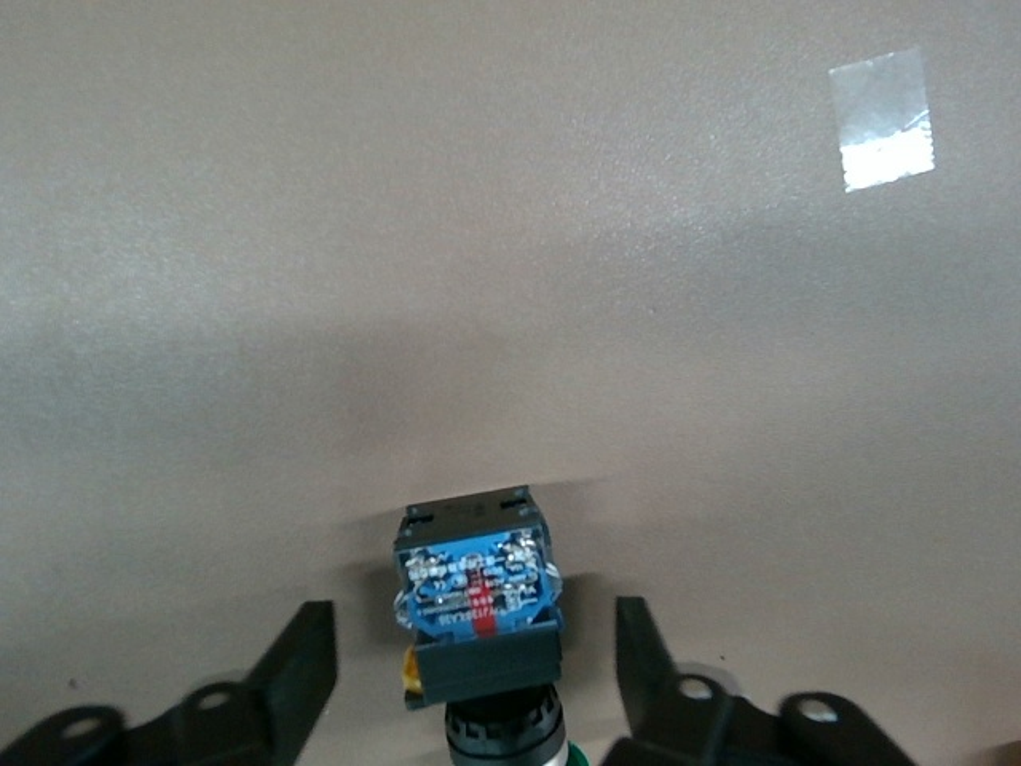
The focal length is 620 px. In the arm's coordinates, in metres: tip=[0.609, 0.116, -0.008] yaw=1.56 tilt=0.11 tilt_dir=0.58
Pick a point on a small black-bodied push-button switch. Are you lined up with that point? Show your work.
Small black-bodied push-button switch: pixel (479, 615)
Spot straight below the gripper: (476, 623)
Offset right in the picture: about 0.002 m
Offset up in the picture: about 0.017 m
Picture right, in the arm's axes = (cos(yaw), sin(yaw)) = (cos(1.56), sin(1.56)) = (0.011, 1.000)
Picture up, in the arm's axes = (-sin(yaw), cos(yaw)) = (-1.000, 0.011)
Move = offset right * picture right + offset up * picture up = 0.002 * (0.011, 1.000) + 0.017 * (-1.000, 0.011) = (-0.017, 0.002) m
Goal = tip + move = (0.609, 0.116) + (-0.017, 0.002) = (0.592, 0.118) m
Distance to move = sqrt((-0.017)^2 + 0.002^2) = 0.017 m
Lined up (within 0.02 m)? 0.017 < 0.02, so yes
